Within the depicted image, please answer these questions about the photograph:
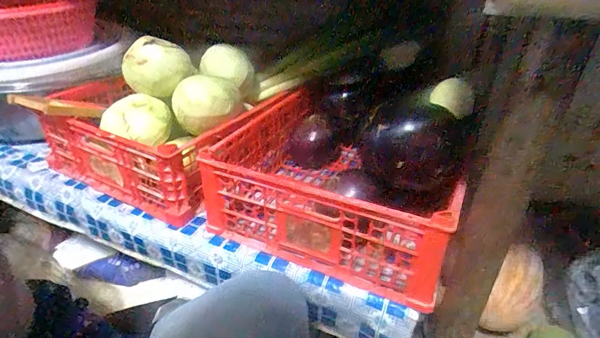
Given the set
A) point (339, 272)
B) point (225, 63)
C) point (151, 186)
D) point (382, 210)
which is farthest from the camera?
point (225, 63)

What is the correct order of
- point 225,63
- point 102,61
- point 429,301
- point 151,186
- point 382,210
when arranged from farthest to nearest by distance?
point 102,61 > point 225,63 > point 151,186 > point 429,301 > point 382,210

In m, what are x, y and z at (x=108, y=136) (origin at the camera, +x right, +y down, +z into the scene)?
(-0.302, -0.051, 0.556)

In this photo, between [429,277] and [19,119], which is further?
[19,119]

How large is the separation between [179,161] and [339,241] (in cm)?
26.8

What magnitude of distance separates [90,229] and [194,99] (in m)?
0.316

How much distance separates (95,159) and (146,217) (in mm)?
138

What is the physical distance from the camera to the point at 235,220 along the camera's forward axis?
0.544 metres

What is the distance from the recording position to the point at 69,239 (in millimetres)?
951

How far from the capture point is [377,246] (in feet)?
1.458

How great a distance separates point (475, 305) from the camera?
17.03 inches

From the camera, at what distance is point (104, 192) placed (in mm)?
644

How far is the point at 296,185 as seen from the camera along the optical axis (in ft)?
1.468

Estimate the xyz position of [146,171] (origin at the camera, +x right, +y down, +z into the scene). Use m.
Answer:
(-0.242, 0.003, 0.558)

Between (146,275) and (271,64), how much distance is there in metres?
0.596

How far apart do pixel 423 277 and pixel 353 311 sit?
106 mm

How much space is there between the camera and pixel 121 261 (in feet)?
2.921

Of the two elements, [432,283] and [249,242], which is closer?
[432,283]

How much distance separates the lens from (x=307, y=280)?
1.616 feet

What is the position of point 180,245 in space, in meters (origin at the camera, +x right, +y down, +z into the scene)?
(-0.189, 0.120, 0.557)

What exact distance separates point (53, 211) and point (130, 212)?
0.185 metres

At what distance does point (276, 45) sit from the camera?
70.2cm

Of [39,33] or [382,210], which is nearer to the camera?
[382,210]
